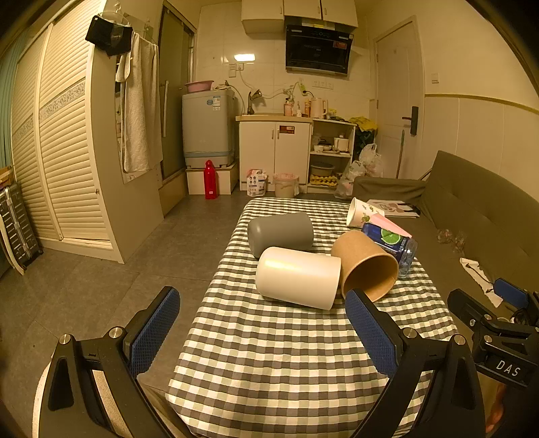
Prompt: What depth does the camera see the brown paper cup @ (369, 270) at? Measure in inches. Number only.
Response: 11.7

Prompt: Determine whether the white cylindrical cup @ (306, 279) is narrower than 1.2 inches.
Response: no

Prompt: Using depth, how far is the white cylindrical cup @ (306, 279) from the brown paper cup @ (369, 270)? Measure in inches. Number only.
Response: 5.5

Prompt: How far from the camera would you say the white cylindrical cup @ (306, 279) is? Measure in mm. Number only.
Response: 232

